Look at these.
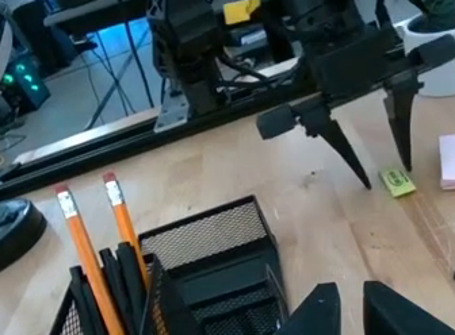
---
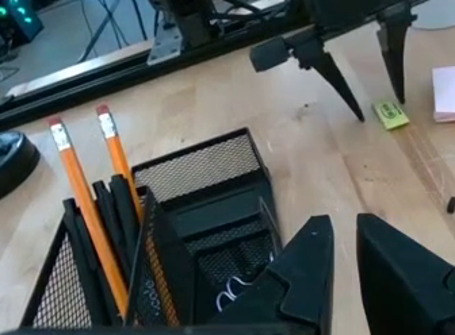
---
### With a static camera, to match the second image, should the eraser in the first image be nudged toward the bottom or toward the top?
Toward the top

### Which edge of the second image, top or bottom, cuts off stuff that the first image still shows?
Top

